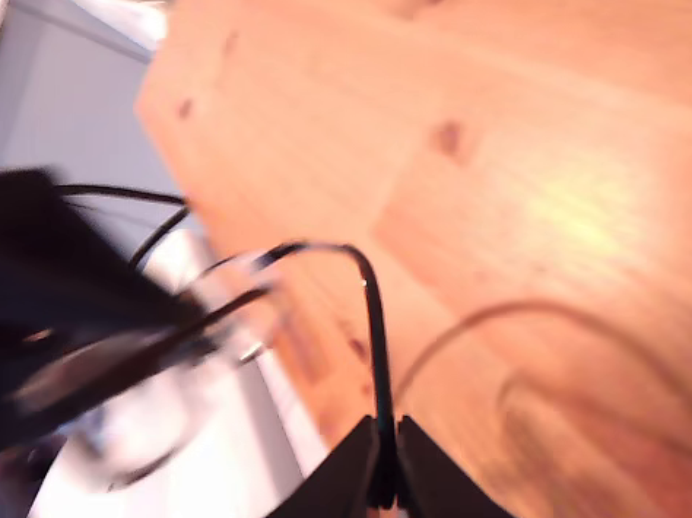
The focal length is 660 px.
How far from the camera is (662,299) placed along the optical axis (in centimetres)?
17.7

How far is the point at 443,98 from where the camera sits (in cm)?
29.1

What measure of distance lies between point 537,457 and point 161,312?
11.8cm

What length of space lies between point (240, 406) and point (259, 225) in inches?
4.75

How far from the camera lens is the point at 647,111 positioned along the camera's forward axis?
0.20m

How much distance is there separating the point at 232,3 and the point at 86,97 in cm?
138.9

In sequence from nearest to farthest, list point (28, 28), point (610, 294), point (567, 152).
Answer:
point (610, 294) < point (567, 152) < point (28, 28)

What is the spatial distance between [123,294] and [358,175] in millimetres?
187

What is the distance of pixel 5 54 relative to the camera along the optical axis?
68.44 inches

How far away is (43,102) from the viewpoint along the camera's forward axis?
1.80m

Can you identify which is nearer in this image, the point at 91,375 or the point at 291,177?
the point at 91,375

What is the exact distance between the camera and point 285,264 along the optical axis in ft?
1.23

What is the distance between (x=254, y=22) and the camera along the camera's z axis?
1.758 ft

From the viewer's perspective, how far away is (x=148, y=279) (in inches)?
6.92

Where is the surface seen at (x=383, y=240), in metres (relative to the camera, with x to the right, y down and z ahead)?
(0.017, -0.009, 0.298)

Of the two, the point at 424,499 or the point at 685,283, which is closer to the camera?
the point at 424,499

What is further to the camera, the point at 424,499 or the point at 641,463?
the point at 641,463

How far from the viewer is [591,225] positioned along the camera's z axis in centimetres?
20.5

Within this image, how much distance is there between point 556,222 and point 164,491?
0.980ft

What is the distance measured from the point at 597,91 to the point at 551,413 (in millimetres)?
107

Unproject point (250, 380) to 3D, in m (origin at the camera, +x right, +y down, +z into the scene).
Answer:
(-0.053, 0.067, 0.365)

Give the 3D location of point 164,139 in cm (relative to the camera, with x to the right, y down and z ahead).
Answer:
(-17.8, -11.7, 66.7)

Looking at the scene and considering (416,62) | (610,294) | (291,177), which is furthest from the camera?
(291,177)
